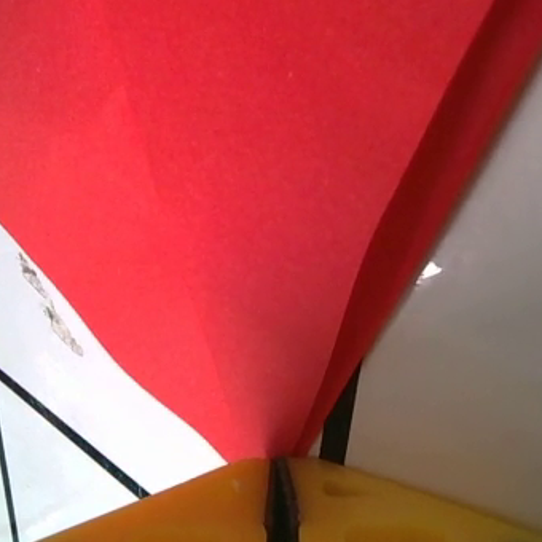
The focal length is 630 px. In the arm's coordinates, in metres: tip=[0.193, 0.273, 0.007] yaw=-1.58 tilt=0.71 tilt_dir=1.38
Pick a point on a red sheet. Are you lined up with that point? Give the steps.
Red sheet: at (238, 80)
Where the gripper would land, going straight down: (288, 485)
Error right in the image ≈ -0.006 m
Error up in the image ≈ 0.058 m
Image right, in the arm's axes = (cos(yaw), sin(yaw)) = (cos(-1.58), sin(-1.58)) = (-0.009, -1.000)
Image up, in the arm's axes = (-sin(yaw), cos(yaw)) = (1.000, -0.009)
Move = error right × image right + error up × image up = -0.006 × (-0.009, -1.000) + 0.058 × (1.000, -0.009) = (0.058, 0.005) m
Goal = tip + move = (0.193, 0.273) + (0.058, 0.005) = (0.251, 0.278) m
Length of the move = √(0.058² + 0.005²) = 0.058 m
Lined up (within 0.02 m)? 0.058 ≥ 0.02, so no
